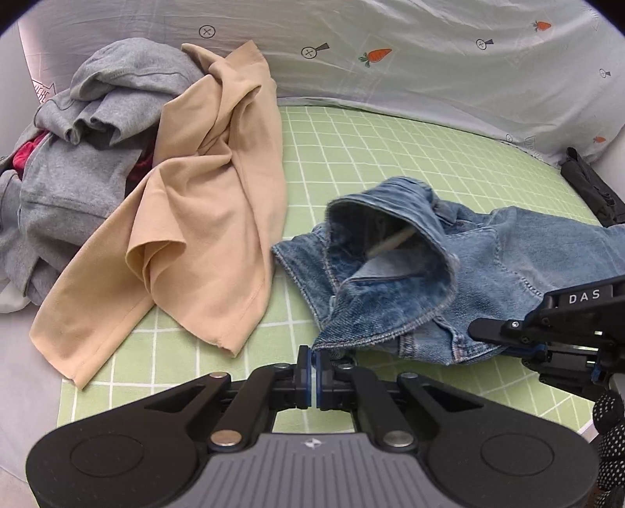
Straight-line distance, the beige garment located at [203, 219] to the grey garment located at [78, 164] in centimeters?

13.0 cm

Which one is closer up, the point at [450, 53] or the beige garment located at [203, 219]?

the beige garment located at [203, 219]

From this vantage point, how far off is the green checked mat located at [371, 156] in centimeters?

40.3 cm

